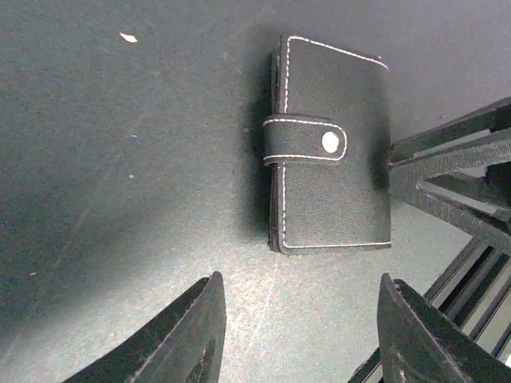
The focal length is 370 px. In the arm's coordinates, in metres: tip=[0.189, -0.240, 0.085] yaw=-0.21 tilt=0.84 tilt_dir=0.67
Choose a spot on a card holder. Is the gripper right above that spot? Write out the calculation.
Card holder: pixel (327, 134)
Going straight down, the gripper lands at: (200, 270)
Offset right in the image ≈ 0.049 m
Offset up in the image ≈ 0.063 m
Image right, in the arm's axes = (cos(yaw), sin(yaw)) = (cos(-0.21), sin(-0.21)) = (0.978, -0.208)
Image up, in the arm's axes = (-sin(yaw), cos(yaw)) = (0.208, 0.978)
Move = offset right × image right + offset up × image up = 0.049 × (0.978, -0.208) + 0.063 × (0.208, 0.978) = (0.061, 0.051) m
New position = tip + move = (0.189, -0.240) + (0.061, 0.051) = (0.250, -0.189) m
Distance to move = √(0.061² + 0.051²) = 0.080 m
Lined up (within 0.02 m)? 0.080 ≥ 0.02, so no
